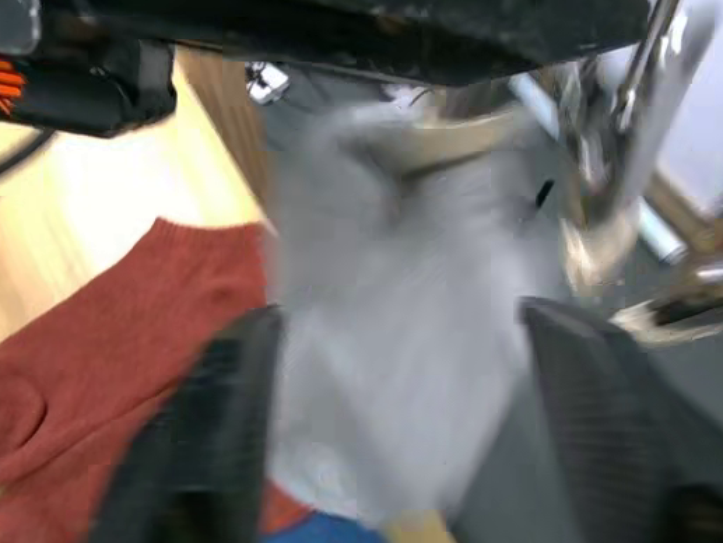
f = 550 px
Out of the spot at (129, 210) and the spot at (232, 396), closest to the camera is the spot at (232, 396).
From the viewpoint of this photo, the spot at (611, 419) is 0.07 meters away.
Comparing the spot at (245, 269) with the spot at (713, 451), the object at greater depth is the spot at (245, 269).
